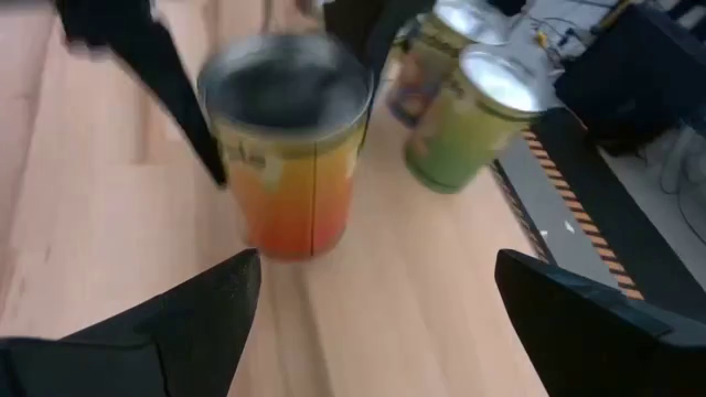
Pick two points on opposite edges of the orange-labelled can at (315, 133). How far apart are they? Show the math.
Actual size: about 6.5 cm
Endpoints: (224, 167), (368, 115)
Size in pixels = sqrt((368 - 224)^2 + (167 - 115)^2) = 153 px
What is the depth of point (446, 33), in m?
0.267
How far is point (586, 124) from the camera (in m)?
2.009
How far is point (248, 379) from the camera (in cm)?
22.9
